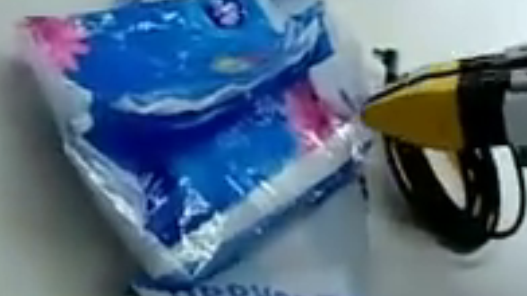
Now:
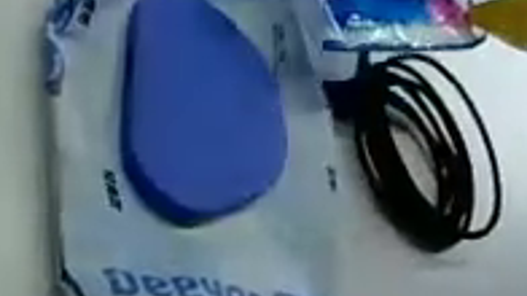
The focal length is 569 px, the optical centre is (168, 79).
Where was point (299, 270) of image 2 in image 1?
[339, 274]
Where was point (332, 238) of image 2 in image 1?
[367, 243]
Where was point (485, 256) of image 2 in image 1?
[511, 256]
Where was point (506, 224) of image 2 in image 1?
out of view
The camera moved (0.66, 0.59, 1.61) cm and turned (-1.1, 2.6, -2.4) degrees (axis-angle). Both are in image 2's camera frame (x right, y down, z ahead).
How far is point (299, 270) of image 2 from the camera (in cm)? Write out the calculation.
In image 1: (339, 274)
Lens distortion: too large to triangulate
Estimated depth ~ 19.5 cm
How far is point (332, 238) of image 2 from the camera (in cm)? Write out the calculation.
In image 1: (367, 243)
Lens distortion: too large to triangulate
Estimated depth ~ 21.6 cm
